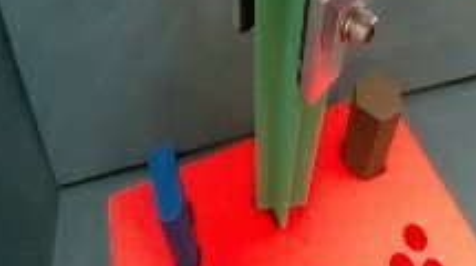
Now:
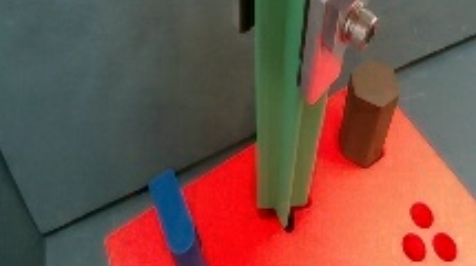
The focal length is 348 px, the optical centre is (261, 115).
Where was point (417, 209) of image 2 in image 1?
[411, 230]
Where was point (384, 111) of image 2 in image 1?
[384, 125]
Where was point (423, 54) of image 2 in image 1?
[446, 79]
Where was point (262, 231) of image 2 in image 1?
[253, 221]
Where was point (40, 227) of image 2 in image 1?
[58, 178]
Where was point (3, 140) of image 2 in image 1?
[33, 93]
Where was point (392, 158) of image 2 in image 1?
[393, 175]
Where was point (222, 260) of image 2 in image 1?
[212, 240]
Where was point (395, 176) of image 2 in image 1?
[393, 194]
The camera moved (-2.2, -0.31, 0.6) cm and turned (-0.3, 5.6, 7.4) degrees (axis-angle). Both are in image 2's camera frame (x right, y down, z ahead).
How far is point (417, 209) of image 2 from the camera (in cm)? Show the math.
Match in image 1: (411, 230)
Lens distortion: small, but non-square pixels can throw off triangulation
Estimated depth ≈ 24.2 cm
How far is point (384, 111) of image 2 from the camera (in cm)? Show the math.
Match in image 1: (384, 125)
Lens distortion: small
Without the rotation = (384, 125) rotated by (0.3, -5.6, -7.4) degrees = (347, 110)
Disparity in x = 347 − 384 = -37 px
Pixels from centre = 347 − 261 = 86 px
Depth = (focal length × move right − pixels from centre × move ahead) / disparity = (348 × (-2.2) − 86 × 0.6) / (-37) = (-765.6 − 51.6) / (-37) = -817.2 / (-37) = 22.1 cm
